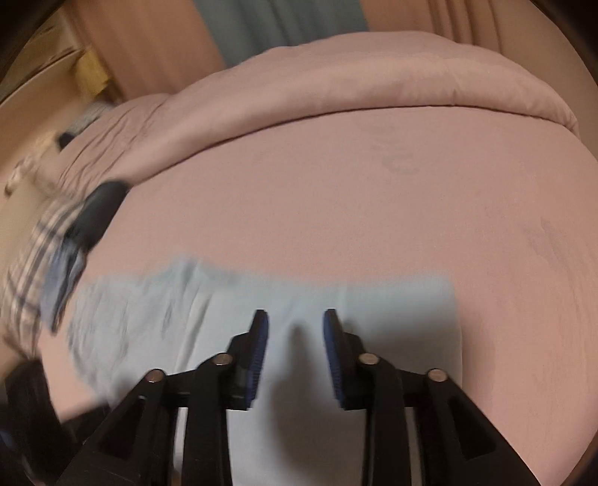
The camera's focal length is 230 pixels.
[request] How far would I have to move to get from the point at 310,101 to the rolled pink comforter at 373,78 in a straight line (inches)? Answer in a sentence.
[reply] In the real scene, the point at 310,101 and the rolled pink comforter at 373,78 are separated by 5.0 in, point to point.
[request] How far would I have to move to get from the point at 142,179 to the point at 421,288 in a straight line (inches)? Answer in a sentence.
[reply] In the real scene, the point at 142,179 and the point at 421,288 are separated by 26.4 in, point to point.
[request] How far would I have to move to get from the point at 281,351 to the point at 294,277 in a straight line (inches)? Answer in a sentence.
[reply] In the real scene, the point at 281,351 and the point at 294,277 are separated by 2.2 in, point to point.
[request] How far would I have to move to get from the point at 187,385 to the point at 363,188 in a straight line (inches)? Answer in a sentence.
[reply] In the real scene, the point at 187,385 and the point at 363,188 are separated by 7.9 in, point to point.
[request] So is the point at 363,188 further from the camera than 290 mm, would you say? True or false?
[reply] false
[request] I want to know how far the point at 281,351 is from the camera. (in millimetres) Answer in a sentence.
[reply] The point at 281,351 is at a depth of 141 mm.
